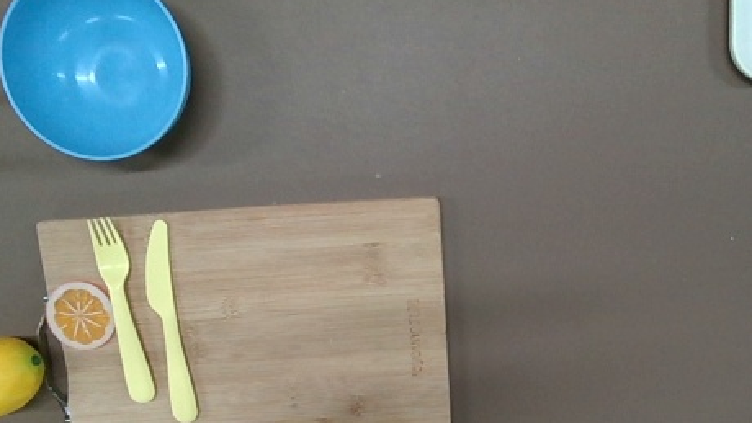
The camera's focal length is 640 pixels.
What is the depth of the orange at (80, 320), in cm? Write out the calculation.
Real size ≈ 5.7 cm
Opposite edges: (80, 281), (80, 348)
Apparent size = 348 - 281 = 67 px
Depth = focal length * real size / apparent size = 640 * 5.7 / 67 = 54.4 cm
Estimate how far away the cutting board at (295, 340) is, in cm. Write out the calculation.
Real size ≈ 32.5 cm
Opposite edges: (64, 354), (446, 331)
Apparent size = sqrt((446 - 64)^2 + (354 - 331)^2) = 383 px
Depth = focal length * real size / apparent size = 640 * 32.5 / 383 = 54.3 cm
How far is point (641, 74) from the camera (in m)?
0.517
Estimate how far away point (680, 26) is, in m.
0.511
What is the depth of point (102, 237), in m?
0.514
